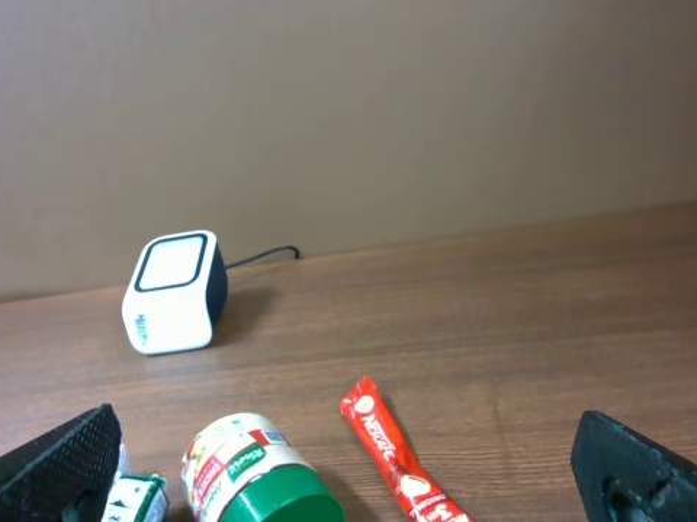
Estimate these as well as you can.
Estimate how far from the lens the spot at pixel (202,334) is. -> Roughly 19.0 in.
Find the depth of the spot at pixel (585,425). -> Roughly 3.6 in.
What's the depth of the spot at pixel (269,115) in this frame? -> Roughly 22.5 in.
Depth reading at the spot at pixel (51,109)? -> Roughly 22.7 in.
how far is the spot at pixel (585,425) from the spot at pixel (416,332) in real life -> Roughly 14.2 in.
